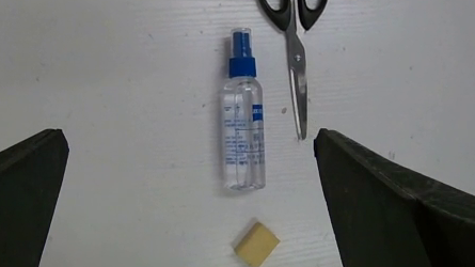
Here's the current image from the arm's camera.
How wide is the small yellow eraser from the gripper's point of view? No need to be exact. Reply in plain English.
I'd say 32 mm.
